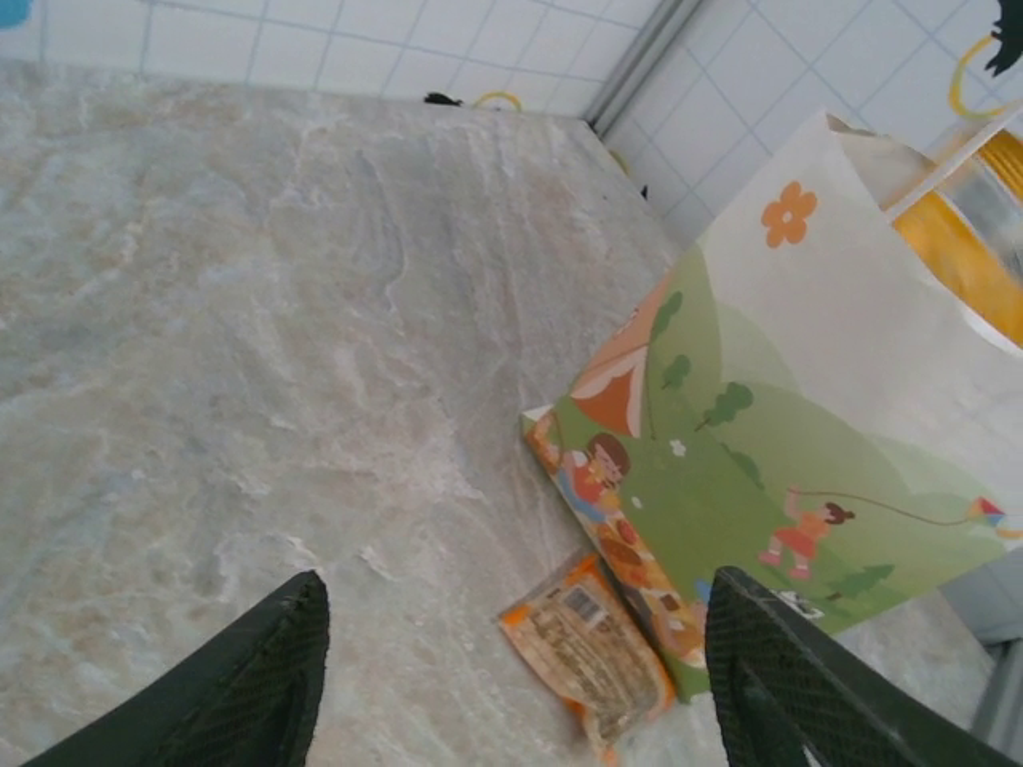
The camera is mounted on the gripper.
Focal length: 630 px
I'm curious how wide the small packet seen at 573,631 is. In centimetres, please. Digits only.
8.4
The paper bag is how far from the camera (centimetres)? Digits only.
24.4
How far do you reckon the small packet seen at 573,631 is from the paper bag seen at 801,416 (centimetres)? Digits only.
17.9
